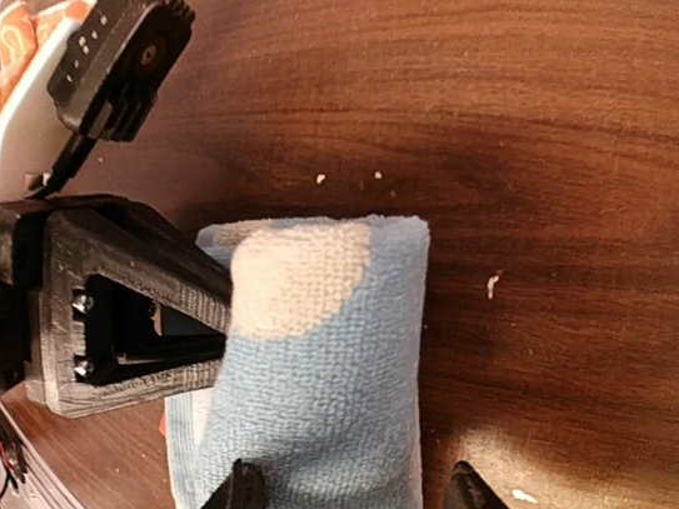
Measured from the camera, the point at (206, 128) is 17.2 centimeters away.
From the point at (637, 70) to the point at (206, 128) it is 16.2 centimeters.
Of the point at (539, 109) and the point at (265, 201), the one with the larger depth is the point at (265, 201).
